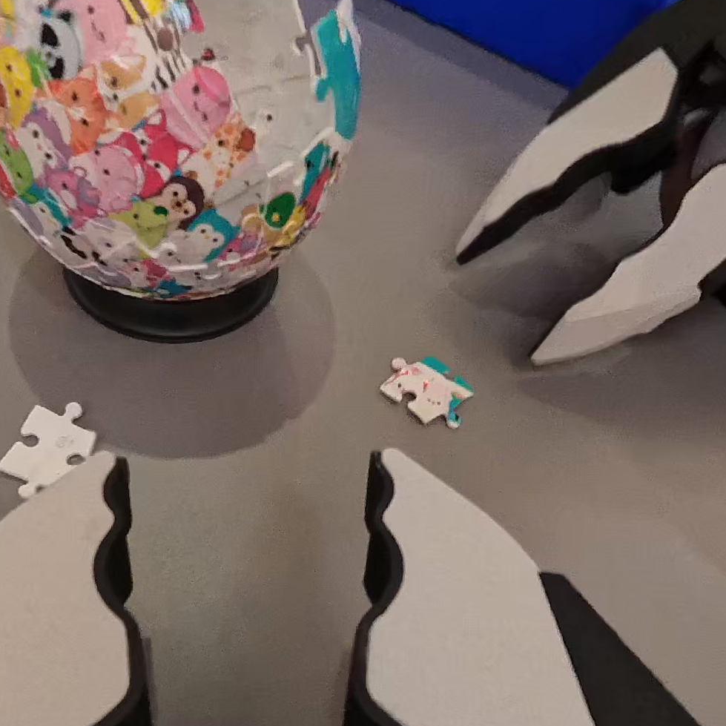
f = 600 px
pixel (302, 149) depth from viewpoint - 18.8 centimetres.
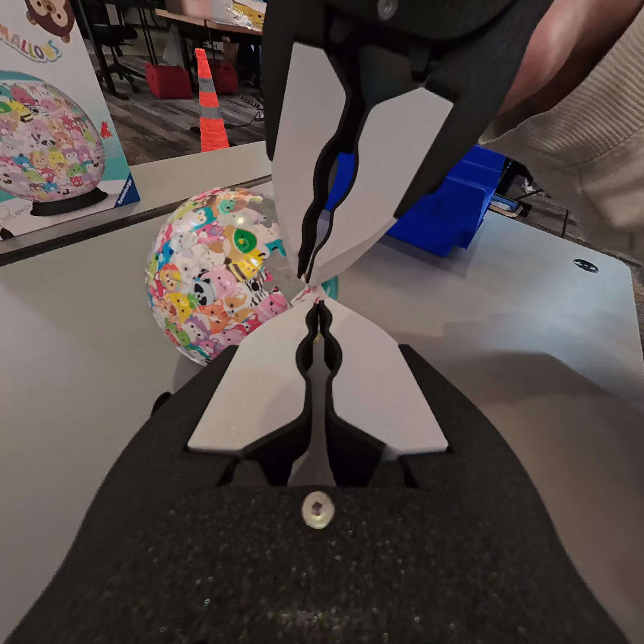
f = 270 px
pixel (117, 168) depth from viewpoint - 35.2 centimetres.
